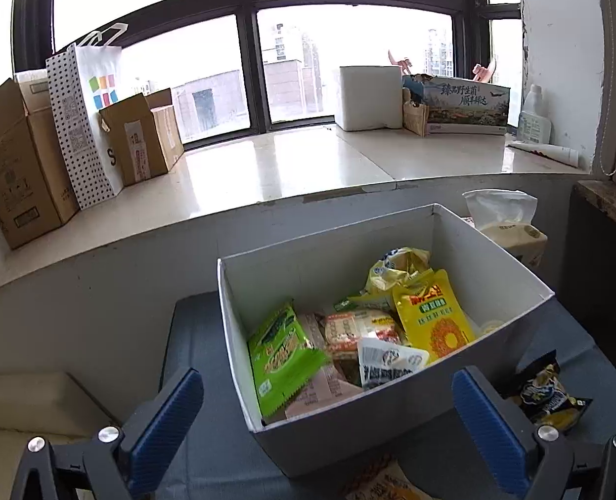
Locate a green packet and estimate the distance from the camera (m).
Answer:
(281, 359), 0.270 m

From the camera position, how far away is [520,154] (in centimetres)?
56.2

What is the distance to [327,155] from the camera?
0.579 metres

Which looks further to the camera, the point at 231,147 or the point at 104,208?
the point at 231,147

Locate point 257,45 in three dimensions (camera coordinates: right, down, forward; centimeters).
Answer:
(-15.7, -60.0, 73.5)

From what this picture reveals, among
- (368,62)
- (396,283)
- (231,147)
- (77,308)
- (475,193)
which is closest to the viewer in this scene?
(396,283)

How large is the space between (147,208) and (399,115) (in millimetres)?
643

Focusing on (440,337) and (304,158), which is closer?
(440,337)

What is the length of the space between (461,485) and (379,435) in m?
0.098

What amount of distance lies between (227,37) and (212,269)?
0.725m

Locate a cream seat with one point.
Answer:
[29,413]

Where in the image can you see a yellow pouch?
(432, 319)

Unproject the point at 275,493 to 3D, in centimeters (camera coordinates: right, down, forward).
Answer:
(-3.4, 21.9, 21.1)

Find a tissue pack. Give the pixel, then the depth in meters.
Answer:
(508, 226), 0.383 meters

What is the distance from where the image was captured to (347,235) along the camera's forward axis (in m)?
0.357

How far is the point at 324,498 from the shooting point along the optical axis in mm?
202

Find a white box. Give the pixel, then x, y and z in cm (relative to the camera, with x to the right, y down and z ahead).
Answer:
(335, 423), at (1.8, 11.7, 18.1)

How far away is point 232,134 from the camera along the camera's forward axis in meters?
0.869

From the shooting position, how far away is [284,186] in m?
0.458

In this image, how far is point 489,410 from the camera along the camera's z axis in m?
0.070

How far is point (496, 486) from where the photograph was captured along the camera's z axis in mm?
174

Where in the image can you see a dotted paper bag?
(83, 127)

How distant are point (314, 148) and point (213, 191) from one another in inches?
10.18
